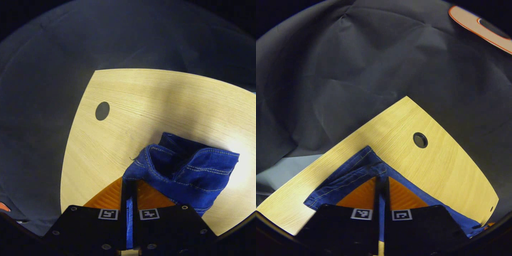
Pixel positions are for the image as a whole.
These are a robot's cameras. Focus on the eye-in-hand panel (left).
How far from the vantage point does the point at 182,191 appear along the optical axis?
0.398 ft

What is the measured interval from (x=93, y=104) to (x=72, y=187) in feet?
1.19

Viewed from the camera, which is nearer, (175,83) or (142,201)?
(142,201)

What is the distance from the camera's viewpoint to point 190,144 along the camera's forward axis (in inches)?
6.03

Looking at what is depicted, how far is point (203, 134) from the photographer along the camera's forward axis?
0.487ft

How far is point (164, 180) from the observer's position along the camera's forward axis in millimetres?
133

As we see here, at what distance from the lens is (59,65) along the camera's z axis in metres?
0.24

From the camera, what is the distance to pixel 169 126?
0.18 m

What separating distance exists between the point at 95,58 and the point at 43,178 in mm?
567

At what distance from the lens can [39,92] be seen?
229 mm

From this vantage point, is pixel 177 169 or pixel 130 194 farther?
pixel 177 169

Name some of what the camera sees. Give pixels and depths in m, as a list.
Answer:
- jeans [186,170]: 0.125 m
- table [175,103]: 0.182 m

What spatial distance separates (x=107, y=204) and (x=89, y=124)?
0.27m

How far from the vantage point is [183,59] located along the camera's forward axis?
1.312ft

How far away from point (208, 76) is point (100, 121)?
58.8cm

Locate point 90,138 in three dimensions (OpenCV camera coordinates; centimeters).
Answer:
(-10.4, 3.2, 30.3)

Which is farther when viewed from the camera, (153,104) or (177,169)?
(153,104)

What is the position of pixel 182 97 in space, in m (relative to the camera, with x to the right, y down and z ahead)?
(0.095, -0.061, 0.176)
